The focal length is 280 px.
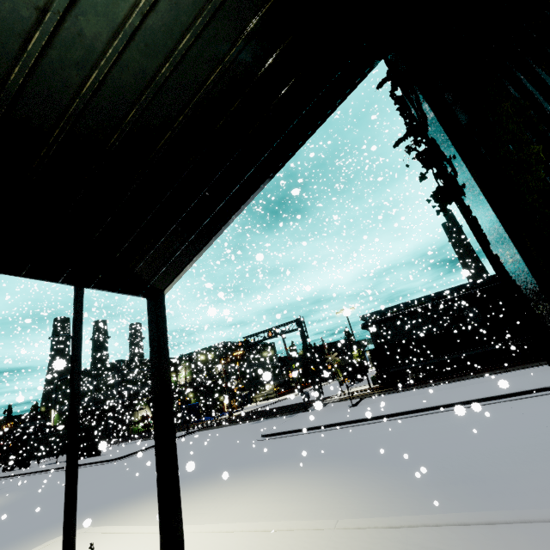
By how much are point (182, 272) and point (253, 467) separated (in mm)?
11222

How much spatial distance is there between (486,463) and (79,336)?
11.5m

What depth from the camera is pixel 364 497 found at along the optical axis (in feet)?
23.9

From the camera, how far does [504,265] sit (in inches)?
129

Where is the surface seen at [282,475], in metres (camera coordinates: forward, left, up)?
(10.52, -0.28, -7.67)

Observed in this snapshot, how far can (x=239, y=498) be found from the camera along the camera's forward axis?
30.7ft

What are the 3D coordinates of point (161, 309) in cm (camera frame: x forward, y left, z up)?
(569, 234, -72)

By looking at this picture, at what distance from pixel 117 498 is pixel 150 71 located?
17273 mm

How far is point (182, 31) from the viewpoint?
304cm

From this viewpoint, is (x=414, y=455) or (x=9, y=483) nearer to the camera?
(x=414, y=455)

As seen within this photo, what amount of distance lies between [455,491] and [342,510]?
2717mm

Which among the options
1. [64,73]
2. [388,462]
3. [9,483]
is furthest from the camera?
[9,483]

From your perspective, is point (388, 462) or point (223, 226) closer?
point (223, 226)

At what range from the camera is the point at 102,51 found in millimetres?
2816

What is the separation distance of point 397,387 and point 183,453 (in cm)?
2017

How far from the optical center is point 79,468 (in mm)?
26234

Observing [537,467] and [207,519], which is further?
[207,519]

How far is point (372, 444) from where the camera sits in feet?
38.3

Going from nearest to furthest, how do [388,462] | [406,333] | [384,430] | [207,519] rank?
[207,519]
[388,462]
[384,430]
[406,333]

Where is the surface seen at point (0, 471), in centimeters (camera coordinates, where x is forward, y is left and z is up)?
(4844, 4836, -3459)

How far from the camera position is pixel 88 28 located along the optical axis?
104 inches

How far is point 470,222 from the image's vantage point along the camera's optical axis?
11.3 feet

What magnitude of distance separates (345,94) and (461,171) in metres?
2.66
